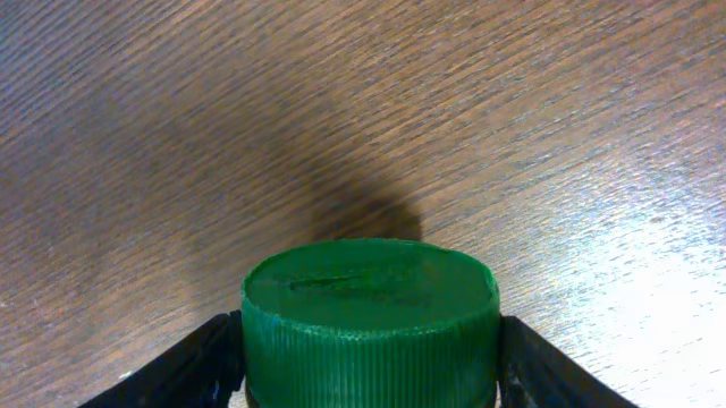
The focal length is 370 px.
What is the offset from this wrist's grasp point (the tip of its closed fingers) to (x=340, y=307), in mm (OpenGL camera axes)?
(-4, 13, 18)

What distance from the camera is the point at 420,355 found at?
6.8cm

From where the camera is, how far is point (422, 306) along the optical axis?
0.251 ft

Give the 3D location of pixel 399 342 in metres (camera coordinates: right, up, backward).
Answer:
(0.007, -0.026, -0.067)

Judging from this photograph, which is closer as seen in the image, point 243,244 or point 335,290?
point 335,290

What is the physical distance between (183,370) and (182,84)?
0.339ft

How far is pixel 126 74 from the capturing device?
0.133 metres

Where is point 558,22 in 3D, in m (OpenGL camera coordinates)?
(0.062, 0.056, -0.113)

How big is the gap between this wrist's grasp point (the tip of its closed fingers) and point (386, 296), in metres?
0.020

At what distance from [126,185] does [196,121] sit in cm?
3.9

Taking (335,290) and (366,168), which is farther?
(366,168)

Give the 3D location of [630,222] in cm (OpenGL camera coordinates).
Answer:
(9.0, -0.7, -12.1)

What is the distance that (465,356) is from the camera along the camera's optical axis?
73 millimetres

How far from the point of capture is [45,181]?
0.145m

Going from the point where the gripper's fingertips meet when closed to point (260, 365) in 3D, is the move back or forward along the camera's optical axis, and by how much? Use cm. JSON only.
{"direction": "back", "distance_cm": 1.7}

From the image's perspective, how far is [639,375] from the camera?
130 millimetres

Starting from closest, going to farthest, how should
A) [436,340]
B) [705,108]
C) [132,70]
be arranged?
[436,340]
[705,108]
[132,70]

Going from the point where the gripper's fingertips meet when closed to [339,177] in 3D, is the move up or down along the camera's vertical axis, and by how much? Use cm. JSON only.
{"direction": "up", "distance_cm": 4.4}

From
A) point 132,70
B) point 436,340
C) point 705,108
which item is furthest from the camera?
point 132,70

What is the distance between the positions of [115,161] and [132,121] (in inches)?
0.68

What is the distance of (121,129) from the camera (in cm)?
13.7

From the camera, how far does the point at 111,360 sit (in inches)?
6.20

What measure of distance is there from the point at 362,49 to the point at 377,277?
76mm

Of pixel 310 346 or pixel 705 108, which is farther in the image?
pixel 705 108

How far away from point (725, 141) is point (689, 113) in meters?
0.014

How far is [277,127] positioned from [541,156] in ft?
0.296

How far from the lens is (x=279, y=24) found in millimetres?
123
